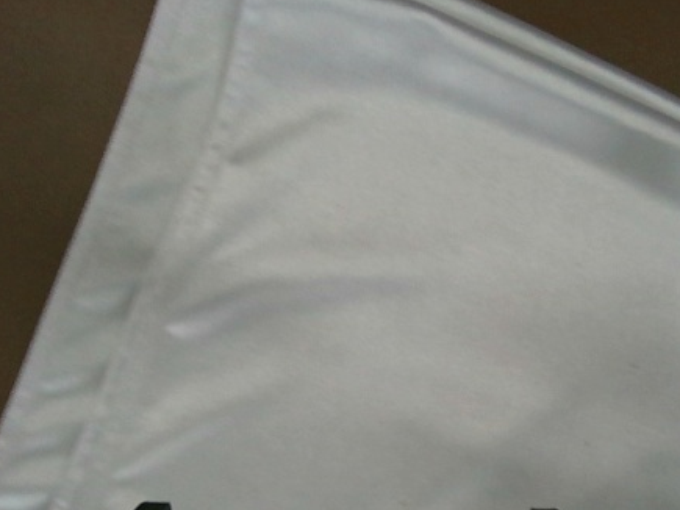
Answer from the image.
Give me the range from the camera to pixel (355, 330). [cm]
I'd say 31.0 centimetres.
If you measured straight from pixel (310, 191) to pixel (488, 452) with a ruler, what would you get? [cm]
That's roughly 16.4 centimetres.
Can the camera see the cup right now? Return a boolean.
false
